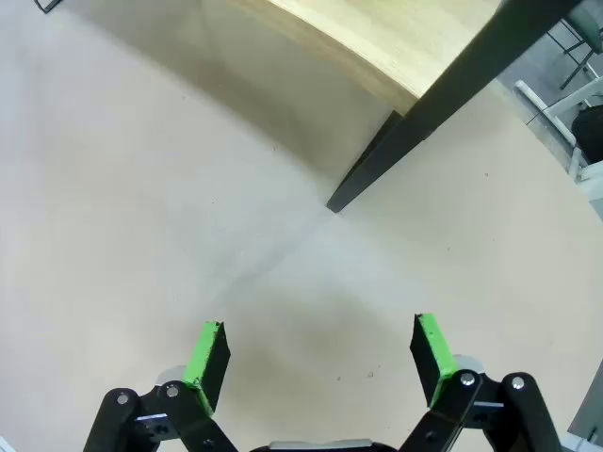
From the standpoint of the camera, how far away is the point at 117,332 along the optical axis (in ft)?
0.764

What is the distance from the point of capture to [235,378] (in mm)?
240

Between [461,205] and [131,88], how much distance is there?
0.315 meters

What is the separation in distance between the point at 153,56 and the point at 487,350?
41.3 cm

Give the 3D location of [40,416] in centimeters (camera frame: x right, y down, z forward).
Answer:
(-24.1, 17.0, 21.0)

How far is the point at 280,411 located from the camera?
24.0 cm

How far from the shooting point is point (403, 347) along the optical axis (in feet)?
0.843

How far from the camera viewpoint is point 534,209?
290mm

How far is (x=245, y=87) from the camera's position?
0.270m

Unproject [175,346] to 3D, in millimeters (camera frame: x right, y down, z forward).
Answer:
(-97, 87, 238)

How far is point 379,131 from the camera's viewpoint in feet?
0.912

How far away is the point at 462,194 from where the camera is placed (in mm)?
280

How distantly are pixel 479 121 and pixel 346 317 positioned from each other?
0.755ft

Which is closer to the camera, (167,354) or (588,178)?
(167,354)

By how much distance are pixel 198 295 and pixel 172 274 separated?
0.025 metres

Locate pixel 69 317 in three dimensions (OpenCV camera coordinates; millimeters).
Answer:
(-194, 71, 228)

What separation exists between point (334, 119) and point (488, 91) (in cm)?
18.1

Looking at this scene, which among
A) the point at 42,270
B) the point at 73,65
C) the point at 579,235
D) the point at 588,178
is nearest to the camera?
the point at 42,270

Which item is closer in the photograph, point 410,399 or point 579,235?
point 410,399

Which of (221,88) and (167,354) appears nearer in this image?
(167,354)

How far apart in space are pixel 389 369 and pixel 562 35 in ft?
6.647

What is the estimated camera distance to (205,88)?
266 mm

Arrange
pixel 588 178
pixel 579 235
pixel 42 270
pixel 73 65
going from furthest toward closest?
pixel 588 178, pixel 579 235, pixel 73 65, pixel 42 270
